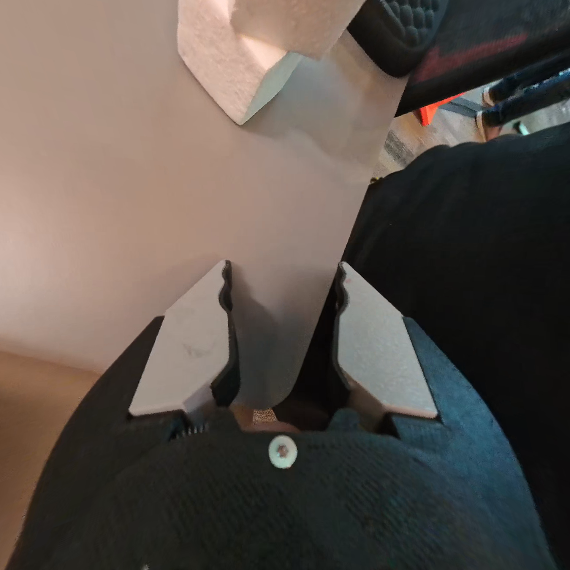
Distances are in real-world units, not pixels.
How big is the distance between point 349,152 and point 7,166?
20.8 cm

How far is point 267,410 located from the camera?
0.170 meters

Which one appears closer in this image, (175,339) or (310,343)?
(175,339)

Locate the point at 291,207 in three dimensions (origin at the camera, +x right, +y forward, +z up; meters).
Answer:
(0.005, 0.174, 0.056)

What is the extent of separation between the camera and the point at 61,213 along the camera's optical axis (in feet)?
0.378

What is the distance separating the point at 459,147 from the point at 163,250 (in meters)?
0.270

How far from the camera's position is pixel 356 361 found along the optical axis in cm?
7.4

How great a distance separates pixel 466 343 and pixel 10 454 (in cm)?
26.8

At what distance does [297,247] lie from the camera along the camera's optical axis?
0.580 feet

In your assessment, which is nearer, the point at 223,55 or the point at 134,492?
the point at 134,492

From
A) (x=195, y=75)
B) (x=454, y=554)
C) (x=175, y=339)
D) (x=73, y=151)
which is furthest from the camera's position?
(x=195, y=75)

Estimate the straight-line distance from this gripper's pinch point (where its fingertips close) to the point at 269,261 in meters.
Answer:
0.018

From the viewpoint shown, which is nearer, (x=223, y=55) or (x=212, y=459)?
(x=212, y=459)

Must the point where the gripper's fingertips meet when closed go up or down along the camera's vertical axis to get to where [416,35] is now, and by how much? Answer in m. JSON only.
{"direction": "up", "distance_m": 0.199}

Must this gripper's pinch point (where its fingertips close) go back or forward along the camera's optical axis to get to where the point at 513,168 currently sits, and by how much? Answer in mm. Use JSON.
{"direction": "forward", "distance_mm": 23}

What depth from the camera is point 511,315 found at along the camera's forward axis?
0.133m

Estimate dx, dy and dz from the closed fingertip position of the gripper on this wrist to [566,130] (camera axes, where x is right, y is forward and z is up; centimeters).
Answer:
(19.8, 1.6, 9.4)

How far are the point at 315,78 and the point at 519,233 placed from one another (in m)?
0.179

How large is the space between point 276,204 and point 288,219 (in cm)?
1.3

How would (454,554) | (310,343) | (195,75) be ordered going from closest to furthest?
1. (454,554)
2. (195,75)
3. (310,343)

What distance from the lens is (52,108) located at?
114 mm

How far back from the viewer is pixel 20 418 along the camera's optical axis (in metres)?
0.136

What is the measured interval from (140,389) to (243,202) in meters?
0.124

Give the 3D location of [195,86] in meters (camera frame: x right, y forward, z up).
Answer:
(-0.054, 0.144, 0.119)

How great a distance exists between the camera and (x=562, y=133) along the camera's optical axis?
16.7cm

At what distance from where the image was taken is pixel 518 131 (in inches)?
79.88

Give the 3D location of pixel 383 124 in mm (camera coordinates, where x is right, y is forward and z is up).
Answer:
(89, 218, 146)
